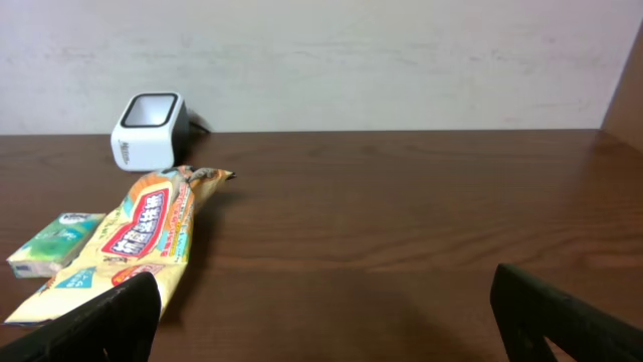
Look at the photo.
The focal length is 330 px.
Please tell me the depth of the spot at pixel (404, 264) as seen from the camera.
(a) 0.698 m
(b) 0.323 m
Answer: b
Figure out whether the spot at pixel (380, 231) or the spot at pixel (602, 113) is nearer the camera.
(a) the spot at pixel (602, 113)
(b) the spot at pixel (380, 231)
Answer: b
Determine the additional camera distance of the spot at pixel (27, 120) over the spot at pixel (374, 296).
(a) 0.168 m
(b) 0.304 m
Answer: b
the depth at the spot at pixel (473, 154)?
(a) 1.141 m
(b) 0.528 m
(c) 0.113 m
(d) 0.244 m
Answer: b
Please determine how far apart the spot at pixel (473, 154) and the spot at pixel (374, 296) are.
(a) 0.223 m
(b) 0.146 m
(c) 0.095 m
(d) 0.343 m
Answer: d
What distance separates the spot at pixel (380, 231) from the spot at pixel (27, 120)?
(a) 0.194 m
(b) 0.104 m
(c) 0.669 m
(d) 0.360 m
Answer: c
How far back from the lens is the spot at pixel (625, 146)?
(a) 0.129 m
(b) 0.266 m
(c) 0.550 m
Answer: c
